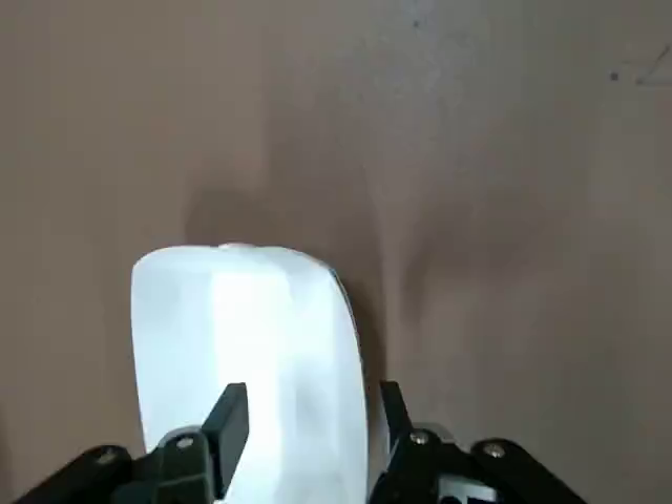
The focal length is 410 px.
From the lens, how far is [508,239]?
0.581 ft

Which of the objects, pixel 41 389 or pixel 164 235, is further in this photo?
pixel 41 389

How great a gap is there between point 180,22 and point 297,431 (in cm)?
21.6

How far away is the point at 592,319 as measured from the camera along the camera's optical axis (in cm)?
17.3

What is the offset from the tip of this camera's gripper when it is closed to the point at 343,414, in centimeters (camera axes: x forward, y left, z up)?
(2.2, -1.1, -1.6)

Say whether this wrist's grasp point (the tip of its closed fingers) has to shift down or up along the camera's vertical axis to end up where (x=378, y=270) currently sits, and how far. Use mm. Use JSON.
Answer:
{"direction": "up", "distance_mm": 47}

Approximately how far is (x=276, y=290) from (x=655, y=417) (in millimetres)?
176

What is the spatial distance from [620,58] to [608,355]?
12.1 cm

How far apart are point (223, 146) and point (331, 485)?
0.579 feet

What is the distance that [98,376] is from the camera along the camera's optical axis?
254 millimetres

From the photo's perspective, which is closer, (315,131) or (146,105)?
(315,131)

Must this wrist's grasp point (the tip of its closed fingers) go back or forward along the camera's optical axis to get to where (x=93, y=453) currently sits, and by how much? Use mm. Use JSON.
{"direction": "back", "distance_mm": 56}

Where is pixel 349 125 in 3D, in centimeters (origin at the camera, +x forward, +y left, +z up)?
(18.8, -0.5, 5.9)

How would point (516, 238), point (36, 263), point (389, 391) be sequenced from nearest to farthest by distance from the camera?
point (389, 391), point (516, 238), point (36, 263)

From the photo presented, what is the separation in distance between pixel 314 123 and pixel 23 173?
0.617 feet

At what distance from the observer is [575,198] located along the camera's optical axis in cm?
16.8

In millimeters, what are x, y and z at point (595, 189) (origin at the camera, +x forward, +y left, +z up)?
(165, -106, 26)

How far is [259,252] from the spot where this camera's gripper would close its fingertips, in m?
0.06

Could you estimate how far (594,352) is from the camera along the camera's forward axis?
0.17 meters

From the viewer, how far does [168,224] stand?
223 millimetres

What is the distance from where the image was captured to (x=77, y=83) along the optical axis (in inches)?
8.86

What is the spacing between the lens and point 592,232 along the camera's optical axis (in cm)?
16.8

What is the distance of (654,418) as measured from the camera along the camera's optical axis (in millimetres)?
172

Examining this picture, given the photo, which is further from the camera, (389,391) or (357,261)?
(357,261)

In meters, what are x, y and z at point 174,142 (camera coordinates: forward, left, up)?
(0.214, 0.086, 0.059)

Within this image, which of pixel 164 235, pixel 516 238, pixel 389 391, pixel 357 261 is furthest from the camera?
pixel 164 235

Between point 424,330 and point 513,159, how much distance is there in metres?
0.09
